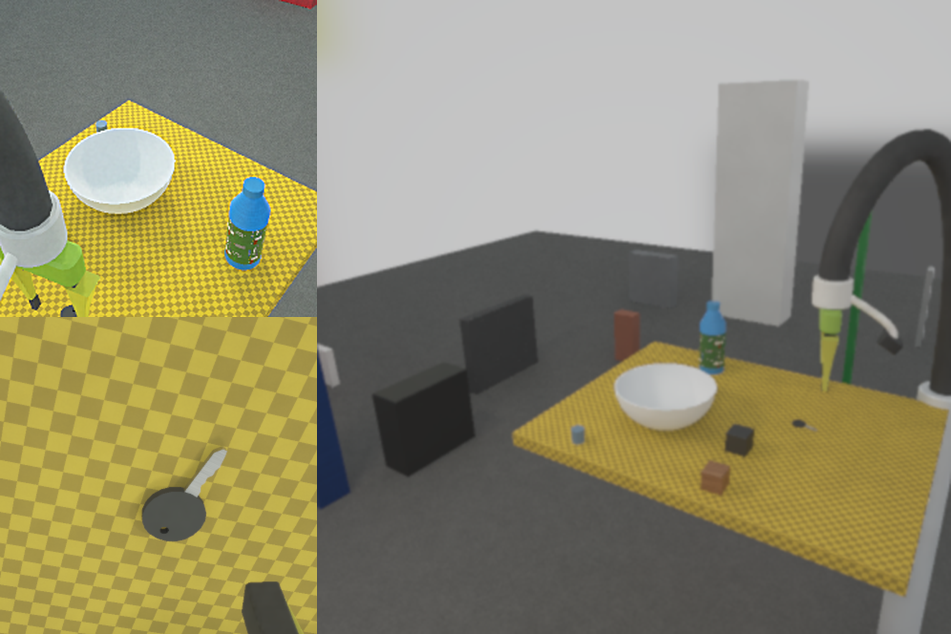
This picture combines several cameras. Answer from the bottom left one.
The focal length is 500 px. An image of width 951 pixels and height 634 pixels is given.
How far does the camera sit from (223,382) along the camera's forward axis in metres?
0.18

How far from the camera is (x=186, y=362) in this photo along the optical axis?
17.9 cm

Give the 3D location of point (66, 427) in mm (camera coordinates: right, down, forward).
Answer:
(-35, -18, 188)

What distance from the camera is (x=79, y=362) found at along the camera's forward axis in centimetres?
17.4

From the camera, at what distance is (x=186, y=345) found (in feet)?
0.58

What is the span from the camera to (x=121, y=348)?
17.3 centimetres

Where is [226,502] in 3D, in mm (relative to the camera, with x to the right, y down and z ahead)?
(29, 12, 217)

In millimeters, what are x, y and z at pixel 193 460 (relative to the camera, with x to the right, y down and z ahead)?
(14, -6, 203)

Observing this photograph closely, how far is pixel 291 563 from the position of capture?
241 mm

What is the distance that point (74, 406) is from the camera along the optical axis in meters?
0.18

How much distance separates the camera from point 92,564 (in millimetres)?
230

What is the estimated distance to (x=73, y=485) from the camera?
20.4cm
